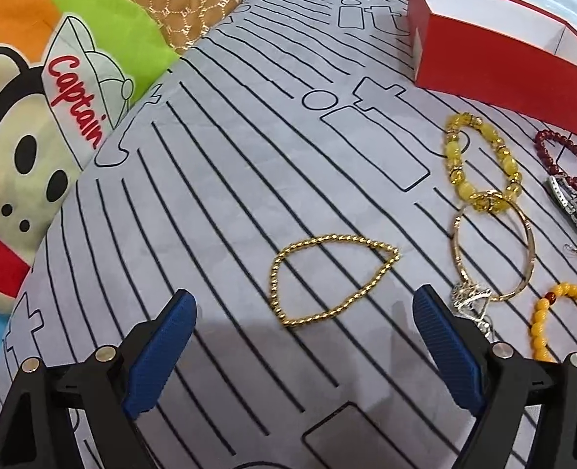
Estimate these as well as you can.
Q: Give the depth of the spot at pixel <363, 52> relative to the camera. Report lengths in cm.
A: 22.7 centimetres.
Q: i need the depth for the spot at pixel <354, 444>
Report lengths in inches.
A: 4.1 inches.
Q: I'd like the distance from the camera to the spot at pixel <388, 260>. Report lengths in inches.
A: 5.5 inches.
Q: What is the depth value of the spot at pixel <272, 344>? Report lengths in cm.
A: 12.8 centimetres.
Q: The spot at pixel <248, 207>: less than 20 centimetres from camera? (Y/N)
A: Y.
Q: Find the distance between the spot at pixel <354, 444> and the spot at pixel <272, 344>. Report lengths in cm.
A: 5.9 centimetres.
